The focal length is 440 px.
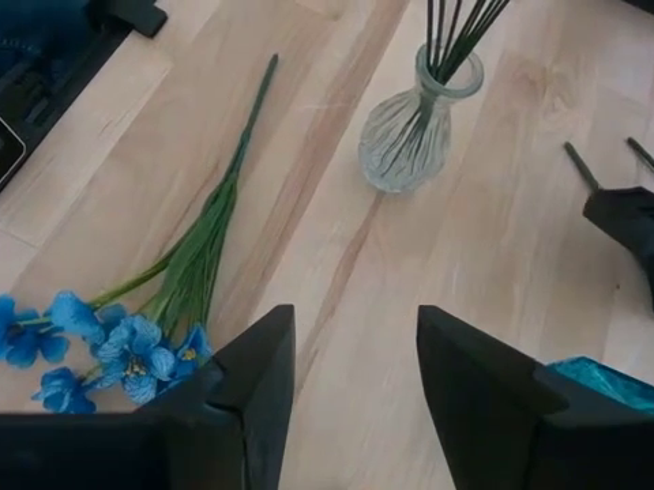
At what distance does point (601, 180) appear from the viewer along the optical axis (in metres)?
0.365

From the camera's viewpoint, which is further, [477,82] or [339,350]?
[339,350]

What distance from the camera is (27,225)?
27.6 centimetres

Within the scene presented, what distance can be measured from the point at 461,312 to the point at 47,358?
262 mm

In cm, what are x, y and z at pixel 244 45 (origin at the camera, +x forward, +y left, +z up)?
(35.1, 6.6, 16.0)

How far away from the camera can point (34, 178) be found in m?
0.287

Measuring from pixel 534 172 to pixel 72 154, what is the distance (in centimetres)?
34.7

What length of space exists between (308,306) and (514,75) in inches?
10.90

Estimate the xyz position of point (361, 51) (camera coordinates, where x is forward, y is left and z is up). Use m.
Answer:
(0.369, -0.029, 0.163)

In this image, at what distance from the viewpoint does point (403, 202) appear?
327 mm

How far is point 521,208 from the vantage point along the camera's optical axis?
34.3cm

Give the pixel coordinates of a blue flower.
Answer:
(97,339)

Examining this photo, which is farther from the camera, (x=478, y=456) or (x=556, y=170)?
(x=556, y=170)

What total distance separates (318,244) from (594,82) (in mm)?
304

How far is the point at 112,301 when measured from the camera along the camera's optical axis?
267 mm

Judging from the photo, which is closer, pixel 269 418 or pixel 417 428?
pixel 269 418

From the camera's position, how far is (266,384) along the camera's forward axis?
72mm

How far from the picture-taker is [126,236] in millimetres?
284
